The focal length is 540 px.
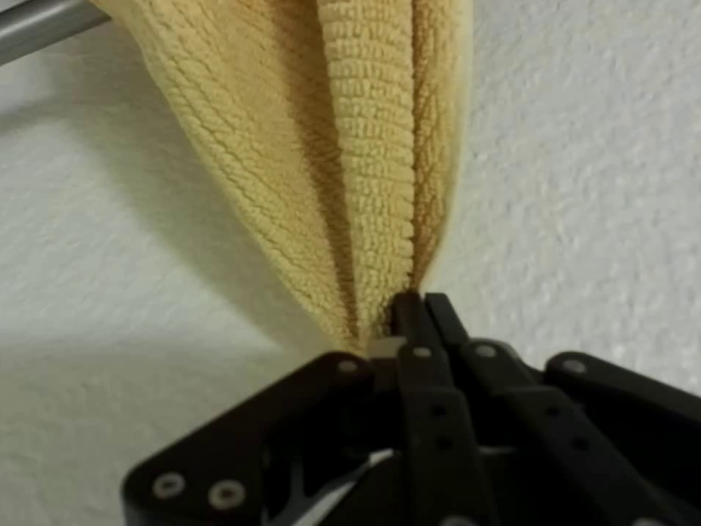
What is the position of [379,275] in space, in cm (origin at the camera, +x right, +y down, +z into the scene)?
(0.9, 0.4, 17.0)

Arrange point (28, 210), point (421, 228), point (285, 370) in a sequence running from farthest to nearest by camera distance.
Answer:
point (28, 210), point (285, 370), point (421, 228)

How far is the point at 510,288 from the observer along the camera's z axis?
21.5cm

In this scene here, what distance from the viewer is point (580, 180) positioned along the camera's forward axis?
229mm

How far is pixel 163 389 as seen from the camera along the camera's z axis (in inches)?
9.26

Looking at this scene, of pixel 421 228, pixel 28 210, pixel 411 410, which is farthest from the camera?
pixel 28 210

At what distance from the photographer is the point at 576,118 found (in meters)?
0.24

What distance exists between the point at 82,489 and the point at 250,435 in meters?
0.17

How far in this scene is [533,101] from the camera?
0.819ft

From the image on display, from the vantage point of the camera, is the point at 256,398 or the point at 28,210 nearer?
the point at 256,398

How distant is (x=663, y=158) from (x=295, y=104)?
0.501ft

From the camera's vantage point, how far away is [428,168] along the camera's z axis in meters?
0.17

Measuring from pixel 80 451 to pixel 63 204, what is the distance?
138mm

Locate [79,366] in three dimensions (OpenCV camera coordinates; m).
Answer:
(-0.129, 0.049, 0.250)

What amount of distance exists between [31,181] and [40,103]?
0.193ft

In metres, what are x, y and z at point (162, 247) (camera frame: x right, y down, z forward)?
(-0.095, -0.008, 0.267)

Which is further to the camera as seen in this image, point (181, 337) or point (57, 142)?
point (57, 142)

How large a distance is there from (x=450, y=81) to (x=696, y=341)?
12.9 centimetres

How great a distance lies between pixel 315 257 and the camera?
189 millimetres

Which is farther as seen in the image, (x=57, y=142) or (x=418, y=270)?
(x=57, y=142)

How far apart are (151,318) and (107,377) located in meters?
0.03

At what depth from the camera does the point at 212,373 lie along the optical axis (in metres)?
0.23

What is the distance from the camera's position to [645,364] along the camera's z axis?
7.69 inches
